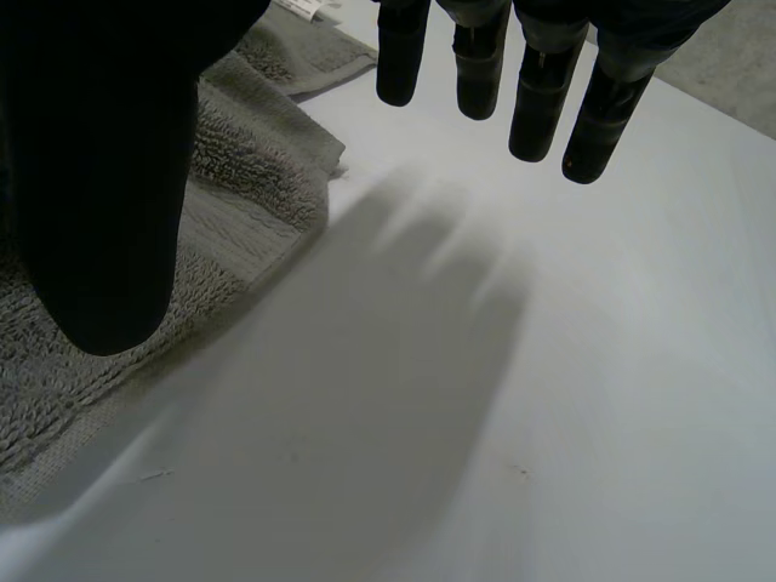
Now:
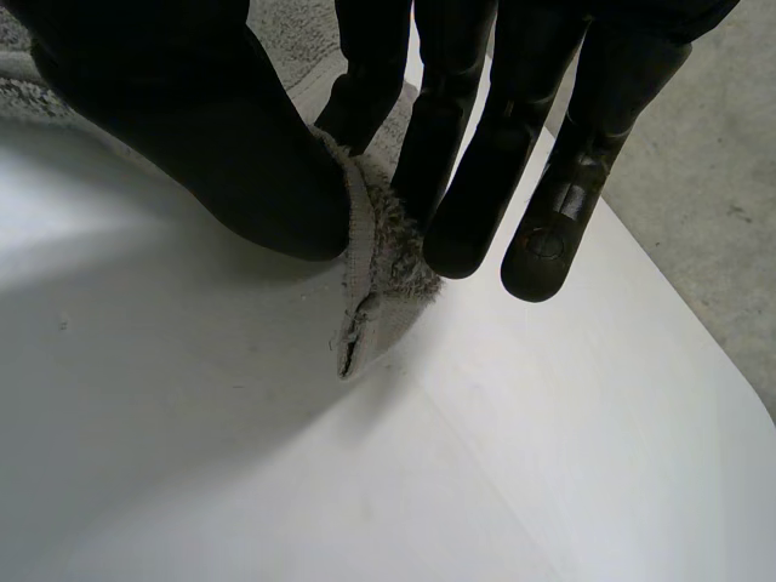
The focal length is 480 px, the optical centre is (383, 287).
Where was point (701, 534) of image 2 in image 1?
[722, 253]
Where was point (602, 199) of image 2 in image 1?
hidden
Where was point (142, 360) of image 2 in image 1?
[194, 217]
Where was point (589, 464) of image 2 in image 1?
[589, 222]
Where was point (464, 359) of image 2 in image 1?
[447, 173]
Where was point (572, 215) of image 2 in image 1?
moved
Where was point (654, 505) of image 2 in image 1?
[665, 240]
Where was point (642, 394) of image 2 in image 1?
[637, 168]
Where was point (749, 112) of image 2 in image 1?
out of view
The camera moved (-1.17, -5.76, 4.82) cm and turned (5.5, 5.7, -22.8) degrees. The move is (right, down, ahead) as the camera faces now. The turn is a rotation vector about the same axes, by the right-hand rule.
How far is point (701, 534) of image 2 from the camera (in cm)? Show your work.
Same point in image 1: (722, 253)
Lens distortion: small
Without the rotation = (722, 253) rotated by (-5.5, -5.7, 22.8) degrees = (638, 417)
Disparity in y = 417 - 534 = -117 px
Pixels from centre = 417 - 287 = 130 px
Depth = (focal length * move down - pixels from centre * move ahead) / disparity = (480 * (-5.76) - 130 * 4.82) / (-117) = (-2764.8 - 626.6) / (-117) = -3391.4 / (-117) = 29.0 cm
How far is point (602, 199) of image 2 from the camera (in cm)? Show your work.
Same point in image 1: hidden, so can't triangulate
Depth ~ 63.0 cm
